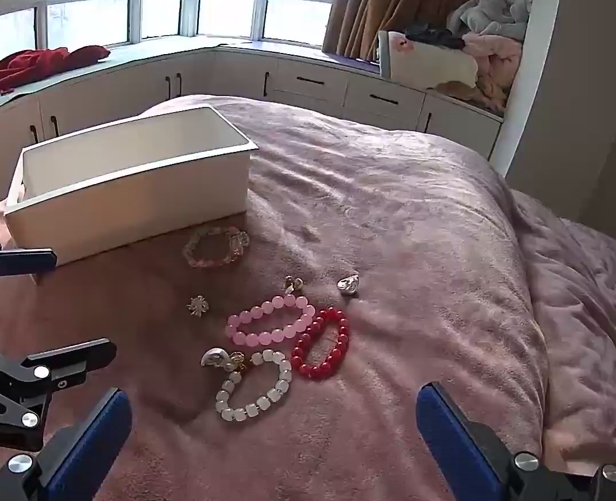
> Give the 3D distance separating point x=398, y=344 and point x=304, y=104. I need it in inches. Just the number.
61.8
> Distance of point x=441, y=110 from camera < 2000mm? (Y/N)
Y
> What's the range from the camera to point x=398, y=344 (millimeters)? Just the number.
313
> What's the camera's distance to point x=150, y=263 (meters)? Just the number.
0.365
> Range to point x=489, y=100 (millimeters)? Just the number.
1397
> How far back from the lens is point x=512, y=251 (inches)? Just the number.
16.8
